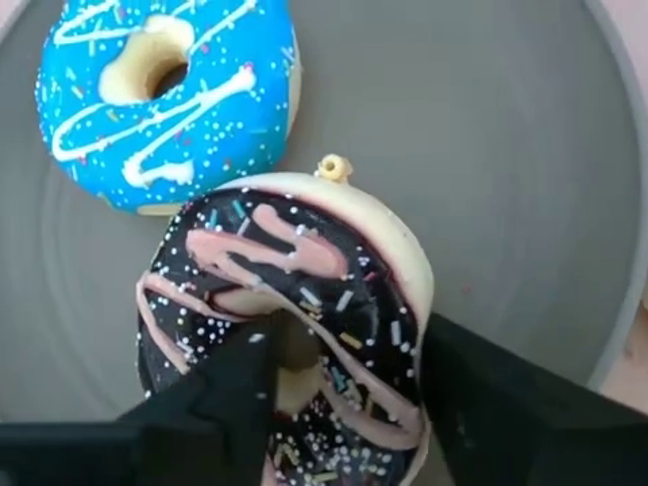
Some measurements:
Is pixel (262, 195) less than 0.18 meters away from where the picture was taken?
yep

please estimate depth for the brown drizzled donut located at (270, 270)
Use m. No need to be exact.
0.09 meters

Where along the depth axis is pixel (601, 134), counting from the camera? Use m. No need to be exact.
0.11 meters

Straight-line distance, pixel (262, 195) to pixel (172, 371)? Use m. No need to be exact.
0.04 meters

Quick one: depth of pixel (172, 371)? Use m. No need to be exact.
0.10 meters

